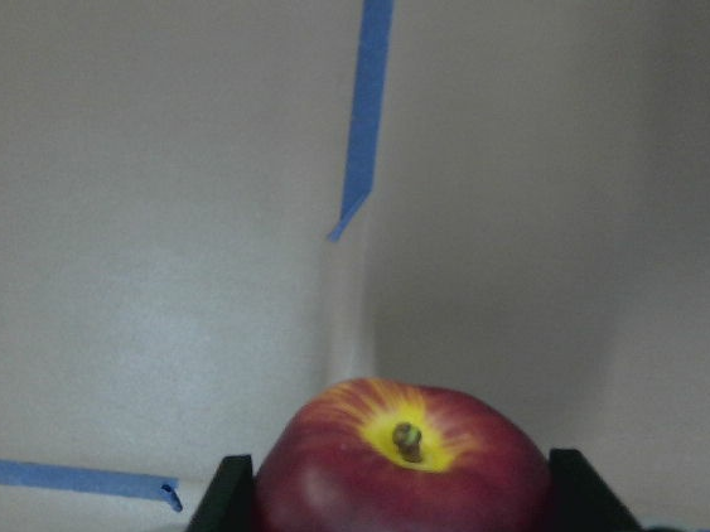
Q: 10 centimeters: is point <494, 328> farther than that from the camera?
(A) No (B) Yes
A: B
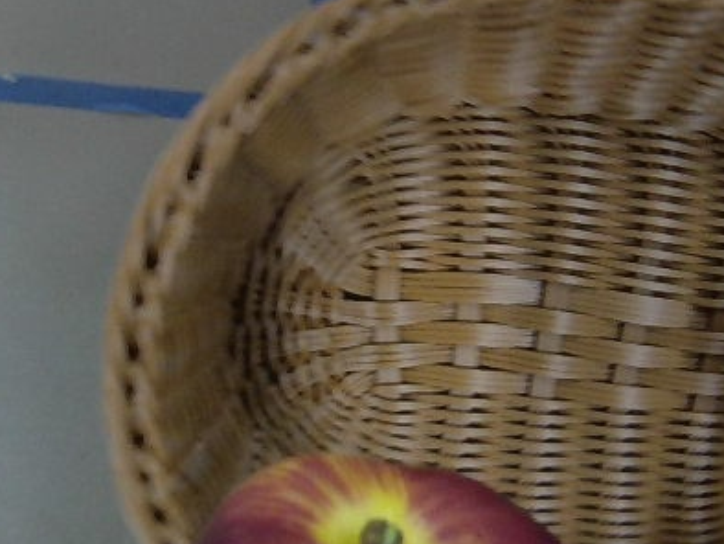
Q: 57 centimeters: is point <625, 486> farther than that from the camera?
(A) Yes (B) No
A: B
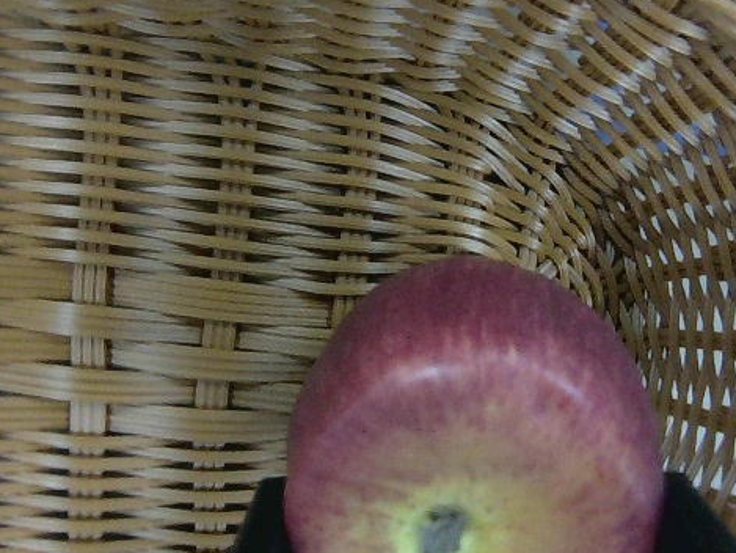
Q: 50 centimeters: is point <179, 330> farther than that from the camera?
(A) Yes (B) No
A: B
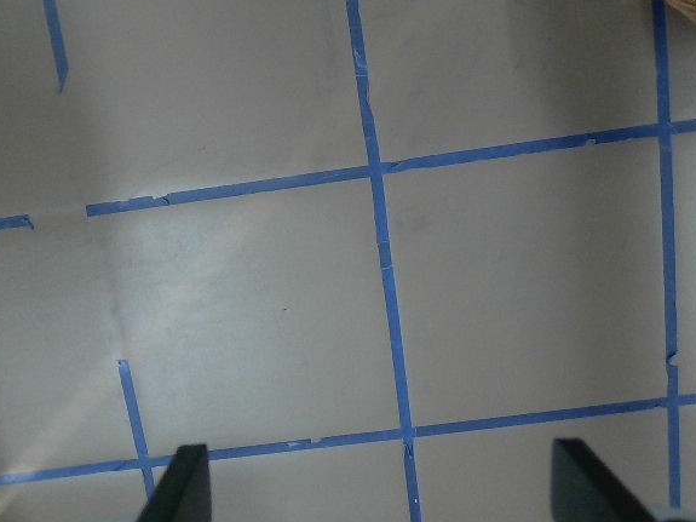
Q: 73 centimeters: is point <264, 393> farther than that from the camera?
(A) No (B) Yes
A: A
